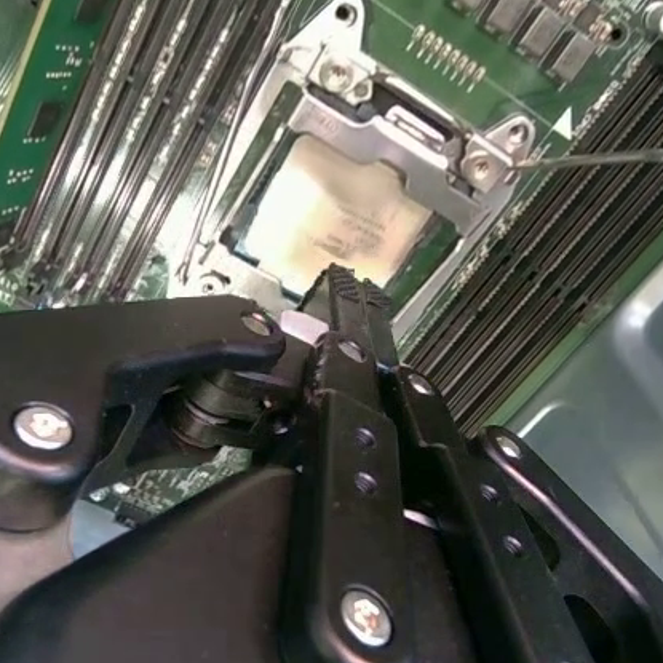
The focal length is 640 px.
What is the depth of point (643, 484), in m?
0.165
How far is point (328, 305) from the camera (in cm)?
14.8
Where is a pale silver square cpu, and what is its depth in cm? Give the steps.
Position in the image: (344, 229)
Opposite edges: (270, 181), (397, 270)
Apparent span = √((397 - 270)² + (270 - 181)²) = 155 px
Actual span ≈ 4.5 cm
Distance = focal length · actual span / apparent span = 640 · 4.5 / 155 = 18.6 cm
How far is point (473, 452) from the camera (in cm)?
11.8
